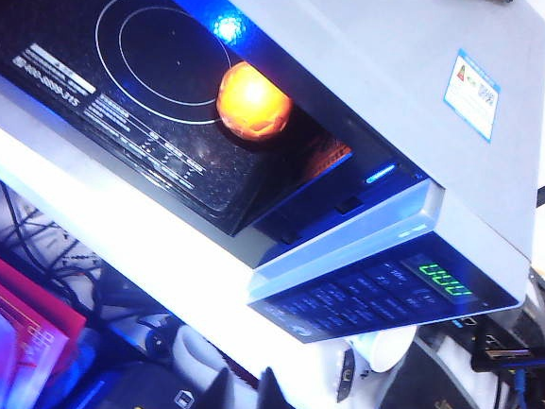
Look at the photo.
How far is the button panel located at x=376, y=298 away from the white cup located at x=386, y=349, in inches? A rough figure will do.
Answer:
6 in
Please tell me the depth of pixel x=109, y=159 as seen from the camera. Give it in inches. A rough figure will do.
Answer:
16 in
From this vantage point, how far off is the white cup located at x=386, y=349, in inches? A rough figure will do.
Answer:
17 in
Depth estimate for the button panel located at x=376, y=298, please. Give it in inches. A rough figure will do.
Answer:
12 in
What is the depth value of pixel x=244, y=267, in inches? A rough figure will do.
Answer:
17 in
